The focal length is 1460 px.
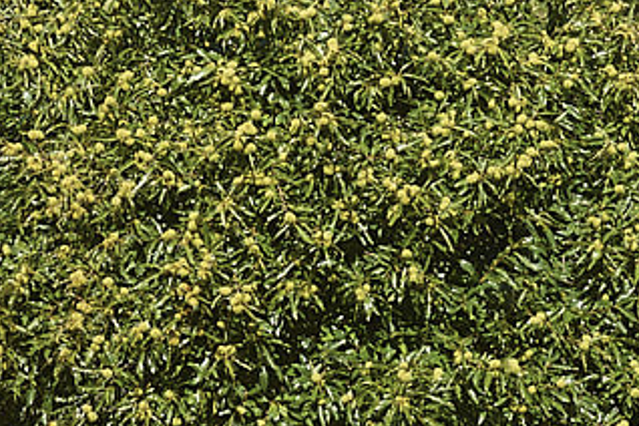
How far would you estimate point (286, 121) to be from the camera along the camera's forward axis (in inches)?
376

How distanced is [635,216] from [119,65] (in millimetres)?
3768

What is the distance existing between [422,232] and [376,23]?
1460 mm

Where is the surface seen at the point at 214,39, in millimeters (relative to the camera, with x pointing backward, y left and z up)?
(-10264, 729, 1204)

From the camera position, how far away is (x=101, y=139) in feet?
31.8

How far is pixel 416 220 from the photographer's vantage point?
29.9 feet

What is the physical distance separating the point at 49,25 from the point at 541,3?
369 centimetres

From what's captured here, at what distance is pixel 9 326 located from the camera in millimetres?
9480

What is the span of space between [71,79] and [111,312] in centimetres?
213

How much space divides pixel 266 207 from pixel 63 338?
1520 millimetres

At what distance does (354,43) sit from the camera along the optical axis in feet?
31.9

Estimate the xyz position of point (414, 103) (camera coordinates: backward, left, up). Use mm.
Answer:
(-9849, -643, 734)

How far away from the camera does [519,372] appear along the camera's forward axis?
8.63 m

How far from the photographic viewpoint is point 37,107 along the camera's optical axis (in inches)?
414

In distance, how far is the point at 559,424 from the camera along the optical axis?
9.00 metres

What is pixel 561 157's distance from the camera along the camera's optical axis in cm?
937

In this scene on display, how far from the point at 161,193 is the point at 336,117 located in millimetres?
1212

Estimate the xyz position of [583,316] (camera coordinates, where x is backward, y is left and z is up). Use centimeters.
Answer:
(-905, -165, -64)
